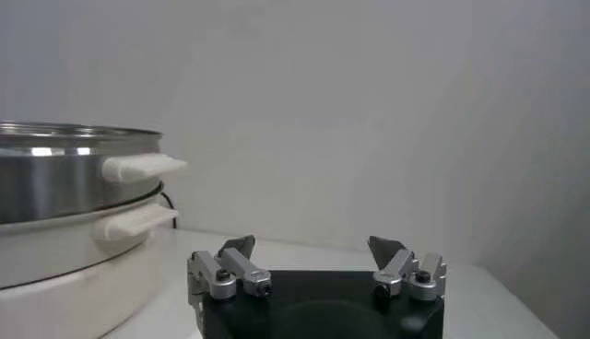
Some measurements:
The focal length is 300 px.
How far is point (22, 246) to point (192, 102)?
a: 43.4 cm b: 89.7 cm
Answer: a: 43.4 cm
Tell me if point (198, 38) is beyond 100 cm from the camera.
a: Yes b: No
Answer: b: No
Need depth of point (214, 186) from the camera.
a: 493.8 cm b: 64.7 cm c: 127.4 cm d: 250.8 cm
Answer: b: 64.7 cm
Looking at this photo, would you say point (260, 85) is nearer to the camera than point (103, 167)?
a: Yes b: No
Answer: b: No
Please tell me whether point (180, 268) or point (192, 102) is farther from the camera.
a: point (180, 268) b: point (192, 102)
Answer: b: point (192, 102)
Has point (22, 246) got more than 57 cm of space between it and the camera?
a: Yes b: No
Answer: b: No
